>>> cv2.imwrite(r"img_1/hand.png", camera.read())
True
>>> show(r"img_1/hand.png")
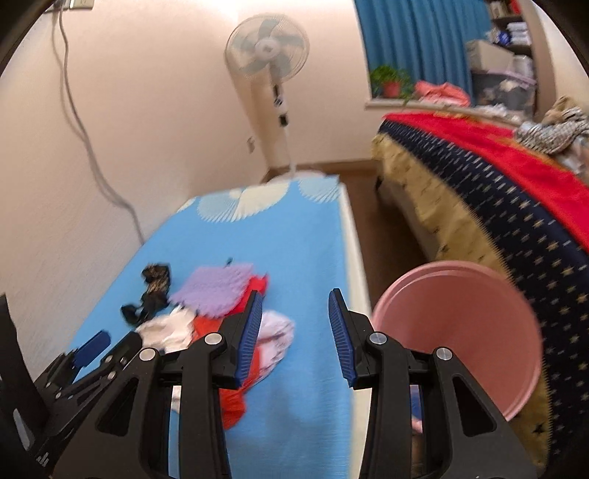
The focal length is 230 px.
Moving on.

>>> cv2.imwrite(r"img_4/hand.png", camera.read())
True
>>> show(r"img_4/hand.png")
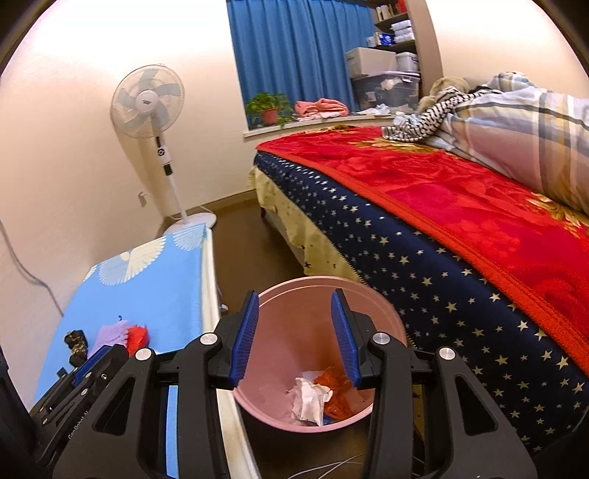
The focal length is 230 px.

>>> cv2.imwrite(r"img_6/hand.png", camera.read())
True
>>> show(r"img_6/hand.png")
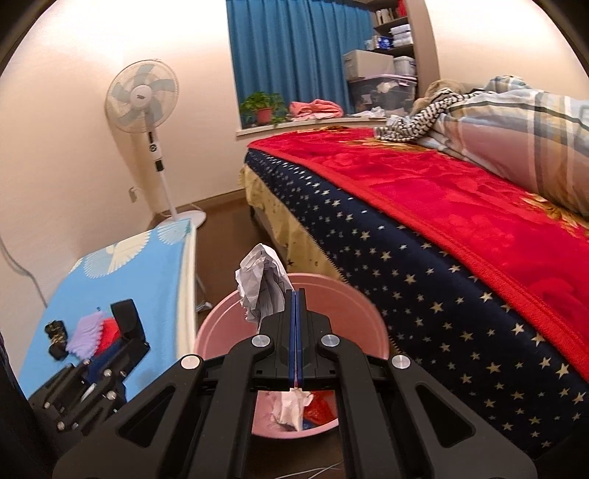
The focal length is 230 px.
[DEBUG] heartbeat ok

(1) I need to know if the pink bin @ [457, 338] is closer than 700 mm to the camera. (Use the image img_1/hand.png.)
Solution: Yes
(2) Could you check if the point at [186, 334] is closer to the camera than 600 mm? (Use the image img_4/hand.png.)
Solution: Yes
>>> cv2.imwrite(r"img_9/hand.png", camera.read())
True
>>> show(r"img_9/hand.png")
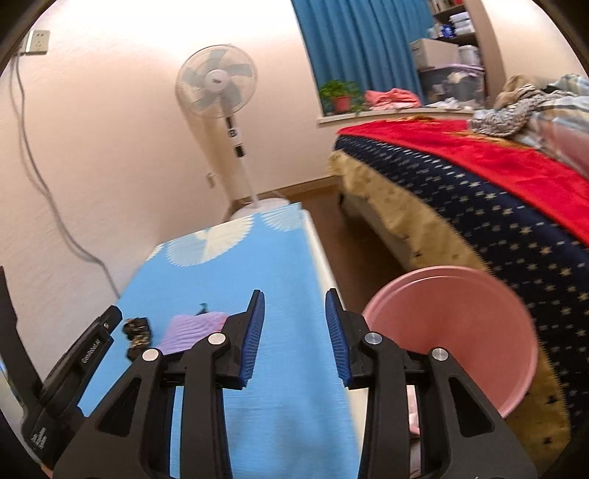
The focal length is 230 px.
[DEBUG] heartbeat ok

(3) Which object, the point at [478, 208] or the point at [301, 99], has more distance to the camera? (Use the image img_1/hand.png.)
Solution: point at [301, 99]
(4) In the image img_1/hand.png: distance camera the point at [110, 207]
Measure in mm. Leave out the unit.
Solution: 356
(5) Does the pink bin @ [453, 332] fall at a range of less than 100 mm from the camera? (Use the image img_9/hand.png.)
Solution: No
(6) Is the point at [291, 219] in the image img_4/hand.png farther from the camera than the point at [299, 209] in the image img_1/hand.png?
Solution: Yes
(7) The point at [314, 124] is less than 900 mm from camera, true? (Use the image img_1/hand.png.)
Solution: No
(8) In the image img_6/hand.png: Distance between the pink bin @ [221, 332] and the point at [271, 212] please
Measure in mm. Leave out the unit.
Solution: 454
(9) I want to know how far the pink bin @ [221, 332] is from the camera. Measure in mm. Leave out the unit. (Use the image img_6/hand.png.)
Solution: 308
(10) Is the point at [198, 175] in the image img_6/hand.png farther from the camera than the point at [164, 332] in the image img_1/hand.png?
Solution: Yes
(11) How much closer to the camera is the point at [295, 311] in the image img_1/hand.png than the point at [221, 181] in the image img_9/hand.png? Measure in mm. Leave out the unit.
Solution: 1171
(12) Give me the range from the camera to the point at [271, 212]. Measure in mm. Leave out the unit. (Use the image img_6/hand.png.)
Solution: 699
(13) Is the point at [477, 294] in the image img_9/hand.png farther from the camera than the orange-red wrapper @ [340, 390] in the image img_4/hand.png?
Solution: No
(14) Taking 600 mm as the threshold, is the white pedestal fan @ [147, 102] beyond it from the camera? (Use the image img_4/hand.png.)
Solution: Yes
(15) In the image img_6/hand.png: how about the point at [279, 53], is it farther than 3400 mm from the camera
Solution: No
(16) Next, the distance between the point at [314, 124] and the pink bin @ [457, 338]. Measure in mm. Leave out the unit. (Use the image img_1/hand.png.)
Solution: 1432
